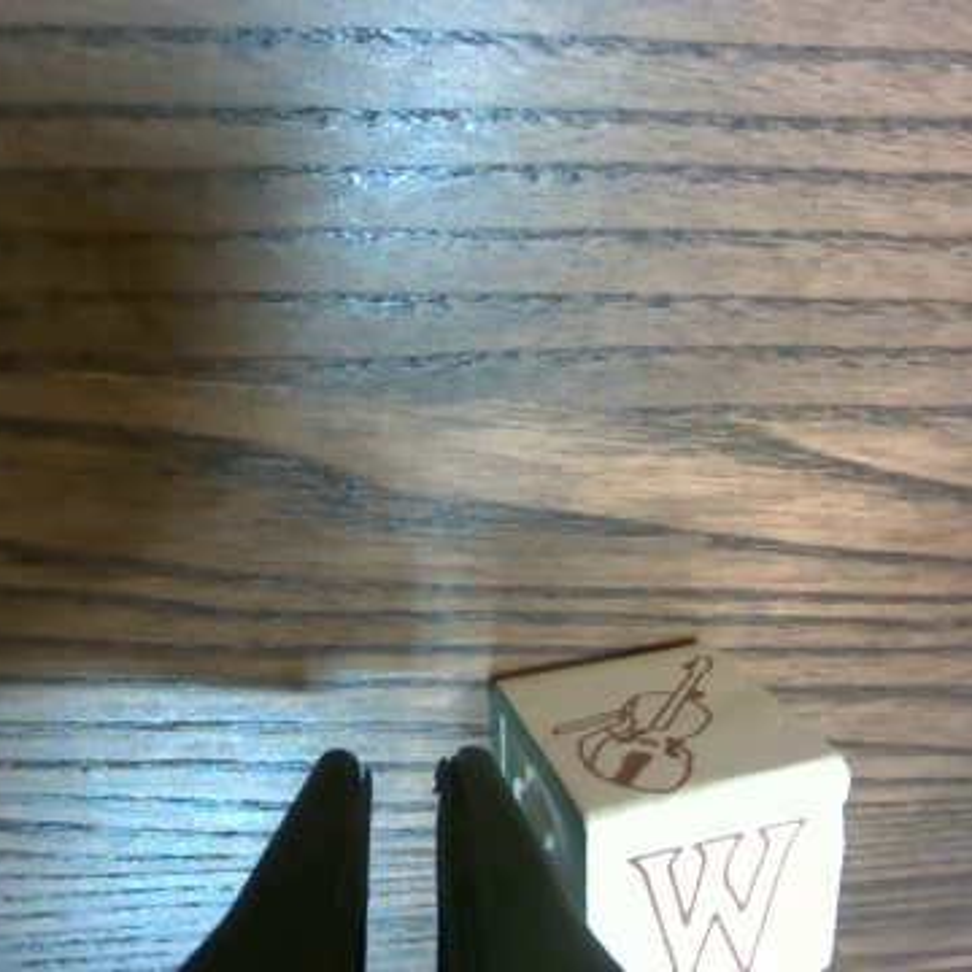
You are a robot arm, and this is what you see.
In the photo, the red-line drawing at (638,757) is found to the right of the gripper.
